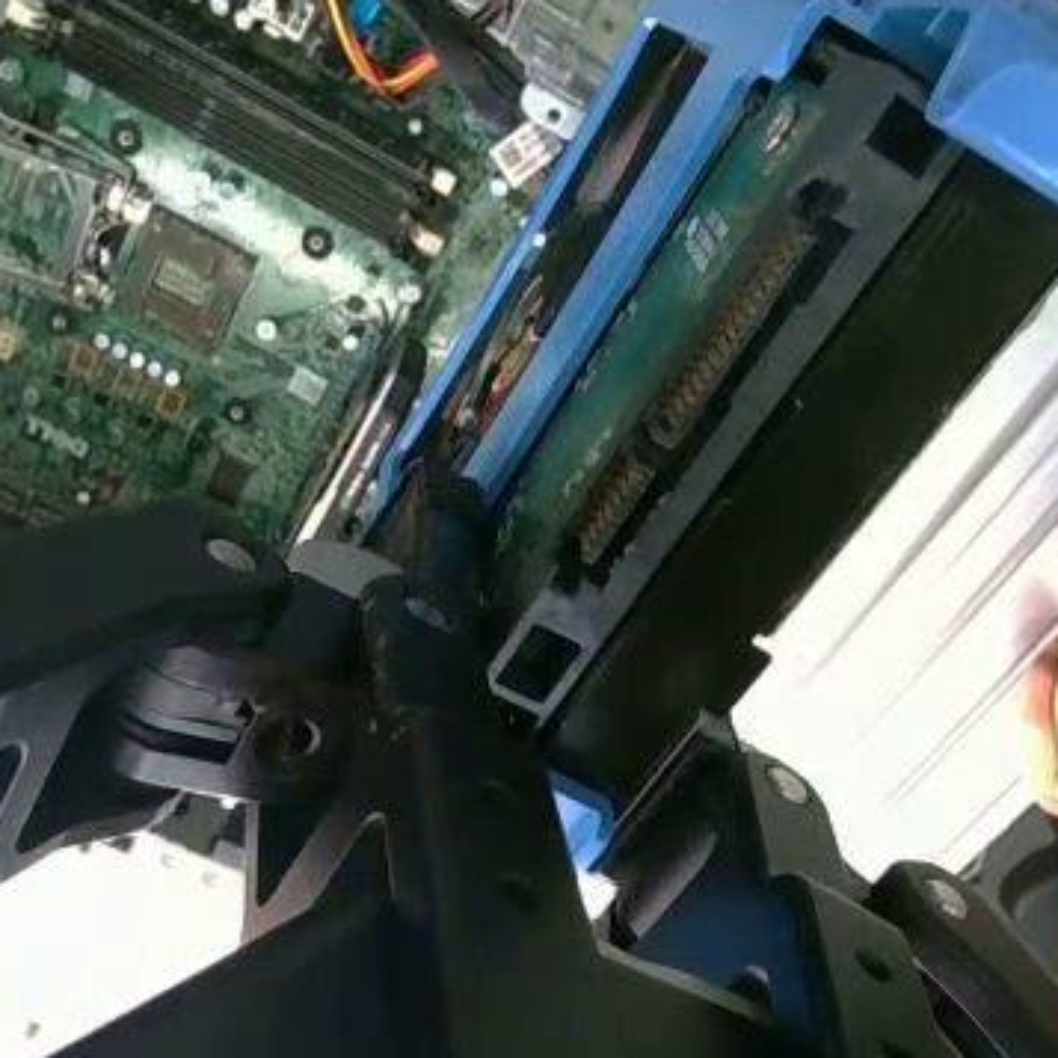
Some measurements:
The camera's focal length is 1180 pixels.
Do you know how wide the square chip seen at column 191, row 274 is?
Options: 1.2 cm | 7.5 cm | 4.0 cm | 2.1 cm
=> 4.0 cm
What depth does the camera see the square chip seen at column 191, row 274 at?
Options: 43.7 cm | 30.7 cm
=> 43.7 cm
